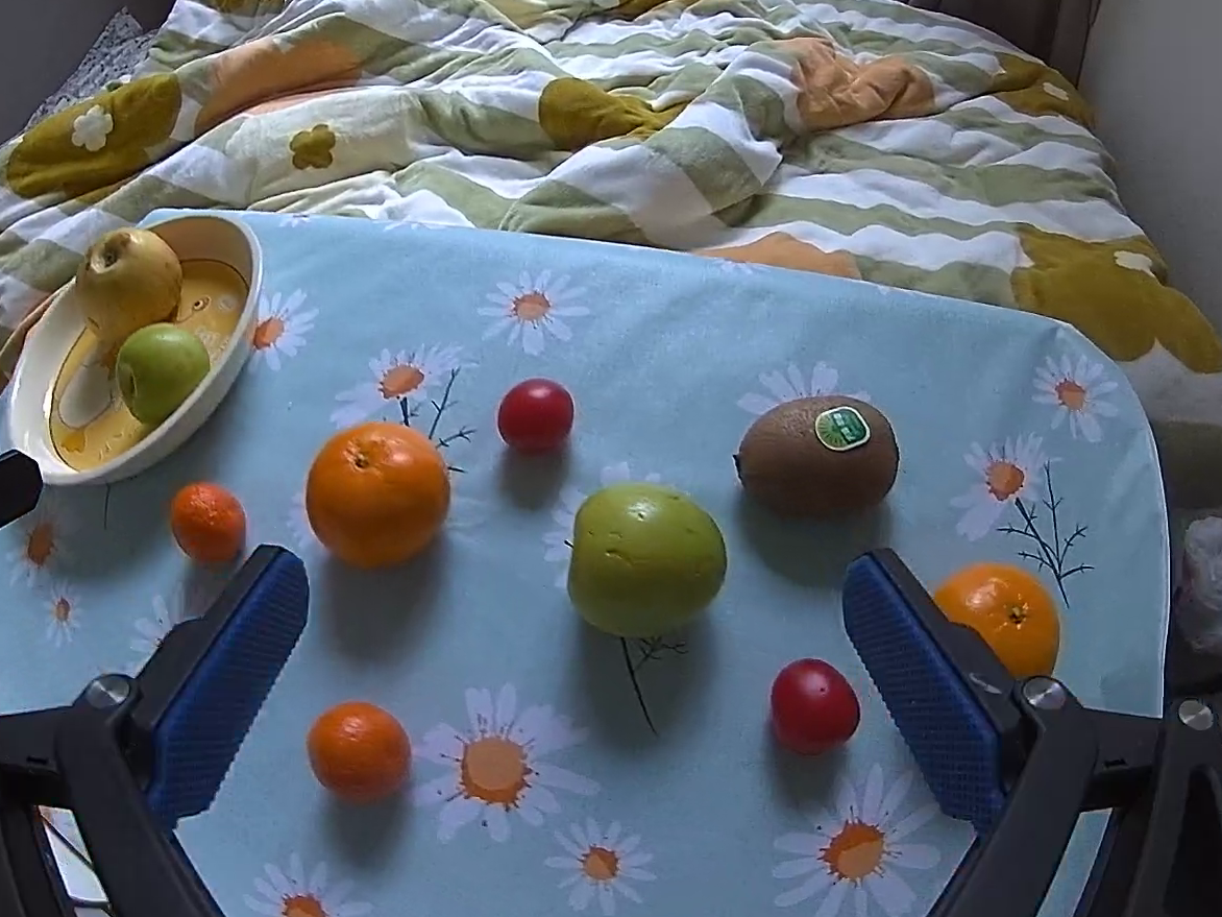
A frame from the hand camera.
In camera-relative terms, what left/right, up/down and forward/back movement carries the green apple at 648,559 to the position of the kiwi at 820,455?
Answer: Right: 2.7 in, up: 1.1 in and forward: 1.2 in.
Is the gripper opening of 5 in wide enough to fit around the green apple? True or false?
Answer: True.
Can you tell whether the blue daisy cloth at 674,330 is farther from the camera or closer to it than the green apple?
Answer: Farther.
